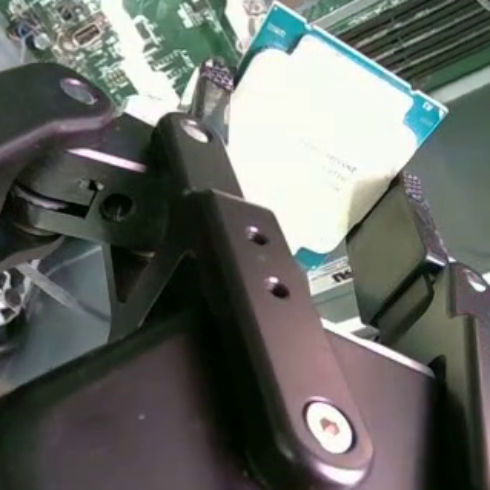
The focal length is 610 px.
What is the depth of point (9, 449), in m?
0.05
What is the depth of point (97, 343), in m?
0.31
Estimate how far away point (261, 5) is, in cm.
27.9
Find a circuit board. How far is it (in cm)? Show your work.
Location: (77, 19)
Opposite edges: (9, 33), (234, 33)
Apparent size = 234 - 9 = 225 px
Physical size: about 10.8 cm
Depth = focal length * physical size / apparent size = 610 * 10.8 / 225 = 29.3 cm
